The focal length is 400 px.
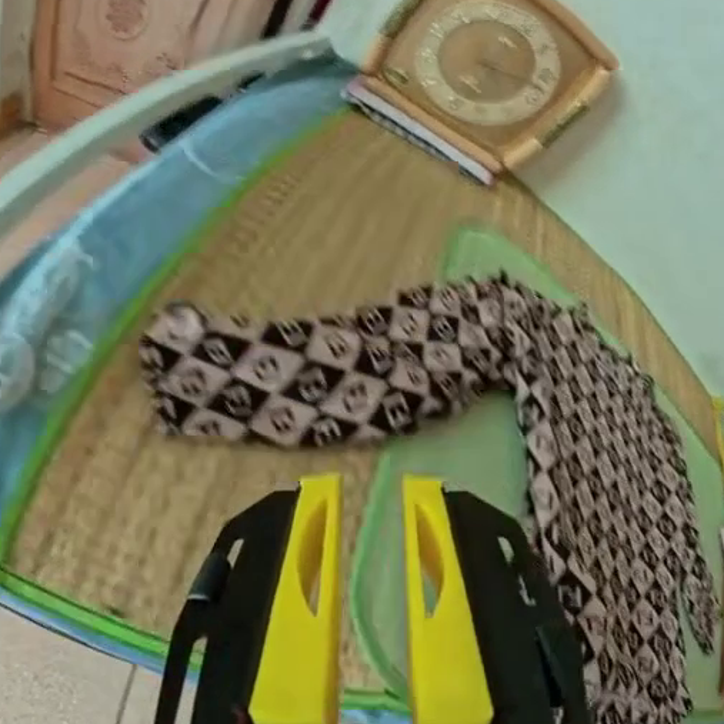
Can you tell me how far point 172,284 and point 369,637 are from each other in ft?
1.250

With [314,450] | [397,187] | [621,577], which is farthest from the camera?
[397,187]

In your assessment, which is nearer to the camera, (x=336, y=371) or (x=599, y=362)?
(x=336, y=371)

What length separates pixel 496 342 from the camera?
0.517 metres

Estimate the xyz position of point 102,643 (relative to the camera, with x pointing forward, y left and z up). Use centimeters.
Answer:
(20.4, 19.4, -18.3)

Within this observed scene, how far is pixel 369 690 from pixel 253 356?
31.5cm

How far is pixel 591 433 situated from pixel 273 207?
0.560 meters

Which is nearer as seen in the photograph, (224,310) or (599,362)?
(224,310)

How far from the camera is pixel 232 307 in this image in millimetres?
403

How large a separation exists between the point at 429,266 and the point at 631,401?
503mm

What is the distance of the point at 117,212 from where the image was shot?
39.4 cm

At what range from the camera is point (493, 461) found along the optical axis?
46.2 centimetres

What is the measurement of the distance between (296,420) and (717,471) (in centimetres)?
132.3

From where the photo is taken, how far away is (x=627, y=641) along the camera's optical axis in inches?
16.54

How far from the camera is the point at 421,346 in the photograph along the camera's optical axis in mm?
454

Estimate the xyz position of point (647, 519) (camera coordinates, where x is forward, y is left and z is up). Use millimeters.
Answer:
(580, -520, -245)

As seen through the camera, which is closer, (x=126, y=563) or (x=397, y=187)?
(x=126, y=563)

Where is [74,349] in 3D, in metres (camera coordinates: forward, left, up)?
(0.307, 0.245, 0.028)

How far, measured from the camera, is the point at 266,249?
462 mm

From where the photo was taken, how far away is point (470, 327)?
50.7cm

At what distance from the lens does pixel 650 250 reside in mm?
928

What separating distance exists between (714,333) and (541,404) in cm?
97.9

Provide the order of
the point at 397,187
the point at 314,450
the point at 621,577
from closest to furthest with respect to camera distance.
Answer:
the point at 314,450, the point at 621,577, the point at 397,187
